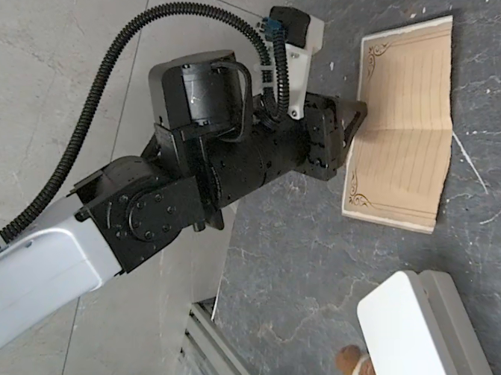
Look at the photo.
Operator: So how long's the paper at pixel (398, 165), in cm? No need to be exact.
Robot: 19
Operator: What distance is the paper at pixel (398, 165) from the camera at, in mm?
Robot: 493
